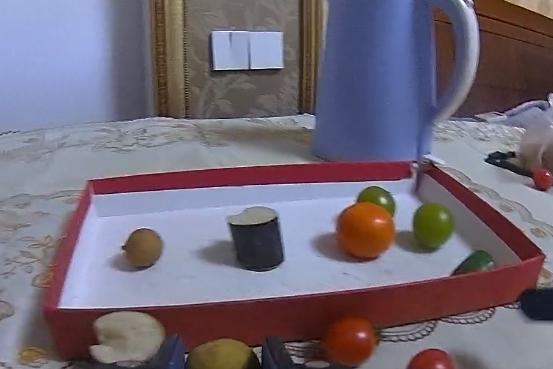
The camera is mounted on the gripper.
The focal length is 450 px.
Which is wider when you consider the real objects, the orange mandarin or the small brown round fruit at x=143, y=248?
orange mandarin

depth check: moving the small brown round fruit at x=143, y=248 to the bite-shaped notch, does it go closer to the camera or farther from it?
closer

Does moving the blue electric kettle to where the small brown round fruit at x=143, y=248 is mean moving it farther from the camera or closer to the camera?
closer

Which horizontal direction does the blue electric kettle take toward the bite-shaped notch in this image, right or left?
left

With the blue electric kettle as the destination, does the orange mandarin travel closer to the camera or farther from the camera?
farther

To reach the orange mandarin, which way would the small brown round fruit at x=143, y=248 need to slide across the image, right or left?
right

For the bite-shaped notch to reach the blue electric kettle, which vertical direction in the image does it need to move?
up

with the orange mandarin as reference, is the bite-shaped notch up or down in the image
down

